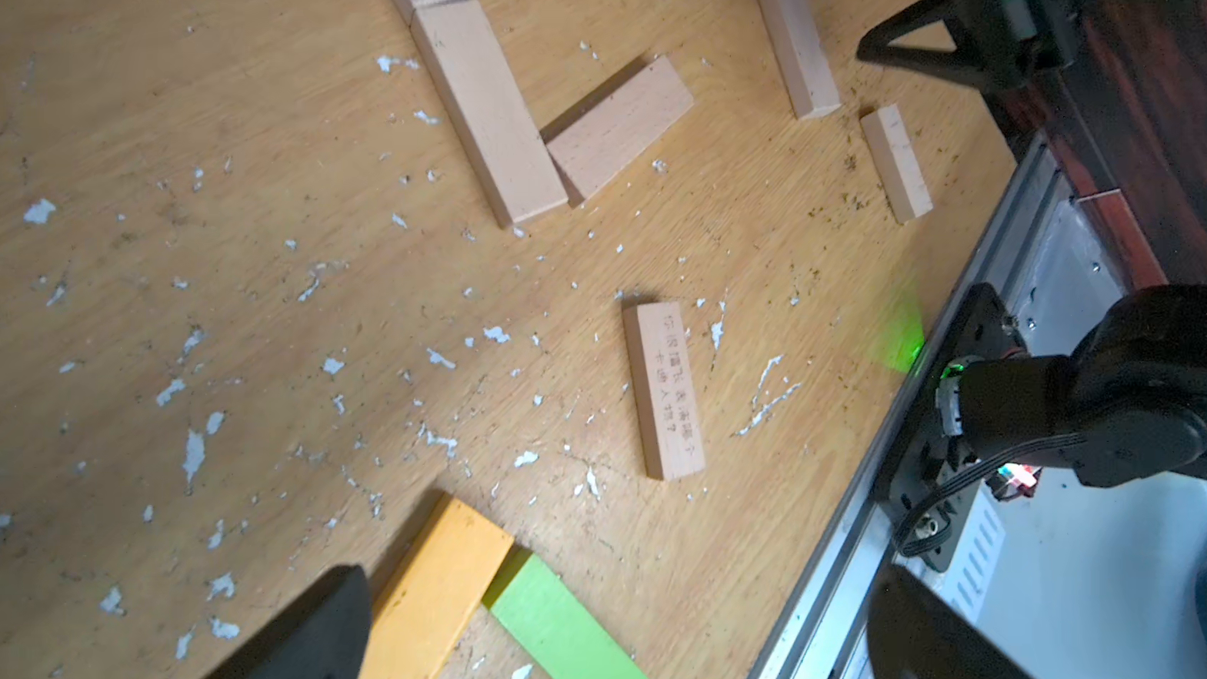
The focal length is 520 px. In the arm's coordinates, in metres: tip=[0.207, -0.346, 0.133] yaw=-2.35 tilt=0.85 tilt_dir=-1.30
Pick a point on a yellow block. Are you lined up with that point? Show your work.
Yellow block: at (435, 604)
Spot straight below the gripper: (460, 515)
Offset right in the image: about -0.006 m
Offset up in the image: about -0.027 m
Image right, in the arm's axes = (cos(yaw), sin(yaw)) = (cos(-2.35), sin(-2.35)) = (-0.703, -0.711)
Image up, in the arm's axes = (-sin(yaw), cos(yaw)) = (0.711, -0.703)
Move = offset right * image right + offset up * image up = -0.006 * (-0.703, -0.711) + (-0.027) * (0.711, -0.703) = (-0.015, 0.023) m
Target = tip + move = (0.207, -0.346) + (-0.015, 0.023) = (0.192, -0.323) m
Distance to move = sqrt((-0.015)^2 + 0.023^2) = 0.027 m
Lined up (within 0.02 m)? 0.027 >= 0.02, so no
